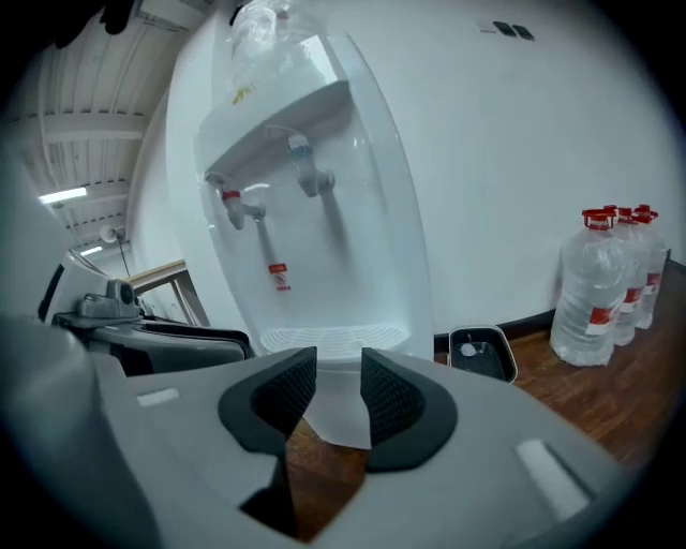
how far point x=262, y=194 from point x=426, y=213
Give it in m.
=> They're about 0.43 m apart.
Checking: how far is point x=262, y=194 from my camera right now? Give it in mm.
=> About 199 mm from the camera.
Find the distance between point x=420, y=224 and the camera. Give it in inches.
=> Roughly 5 in from the viewpoint.
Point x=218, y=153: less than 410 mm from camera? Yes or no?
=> yes
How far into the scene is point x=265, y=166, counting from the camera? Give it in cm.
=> That's 18 cm.
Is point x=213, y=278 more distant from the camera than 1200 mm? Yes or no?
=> no
